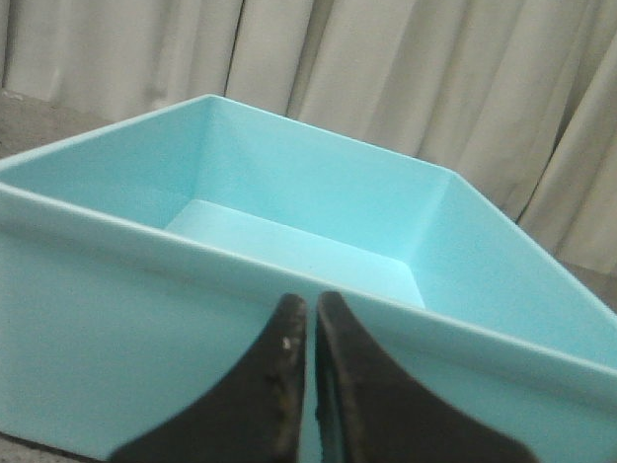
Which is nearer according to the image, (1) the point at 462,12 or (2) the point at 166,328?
(2) the point at 166,328

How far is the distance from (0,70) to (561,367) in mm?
693

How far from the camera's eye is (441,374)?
0.163 m

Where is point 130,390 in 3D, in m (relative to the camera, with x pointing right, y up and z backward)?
(-0.061, -0.055, -0.172)

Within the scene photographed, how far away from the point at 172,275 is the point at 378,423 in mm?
105

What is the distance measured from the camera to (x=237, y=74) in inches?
23.53

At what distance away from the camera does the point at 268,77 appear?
1.958ft

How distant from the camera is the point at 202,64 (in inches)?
23.16

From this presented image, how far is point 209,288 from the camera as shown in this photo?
15.4 centimetres

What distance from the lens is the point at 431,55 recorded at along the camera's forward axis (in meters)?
0.600

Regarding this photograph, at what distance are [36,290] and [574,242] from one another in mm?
720

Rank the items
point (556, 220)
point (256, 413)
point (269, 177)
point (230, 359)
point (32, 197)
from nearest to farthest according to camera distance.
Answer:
point (256, 413) < point (32, 197) < point (230, 359) < point (269, 177) < point (556, 220)

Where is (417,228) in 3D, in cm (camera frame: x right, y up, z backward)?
(10.3, 0.3, -45.9)

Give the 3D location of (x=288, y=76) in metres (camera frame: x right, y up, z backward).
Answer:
(-0.024, 0.192, -0.597)

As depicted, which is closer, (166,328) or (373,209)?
(166,328)

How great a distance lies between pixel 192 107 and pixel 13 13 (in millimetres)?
396

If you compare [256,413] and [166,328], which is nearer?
[256,413]

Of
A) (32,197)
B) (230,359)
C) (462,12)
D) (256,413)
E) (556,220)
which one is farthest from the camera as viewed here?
(556,220)

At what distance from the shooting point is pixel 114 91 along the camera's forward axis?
611 millimetres

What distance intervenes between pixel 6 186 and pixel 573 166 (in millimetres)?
658

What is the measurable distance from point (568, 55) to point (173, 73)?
1.579 feet

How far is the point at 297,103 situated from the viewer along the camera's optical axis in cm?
62.4

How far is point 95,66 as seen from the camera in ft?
1.969
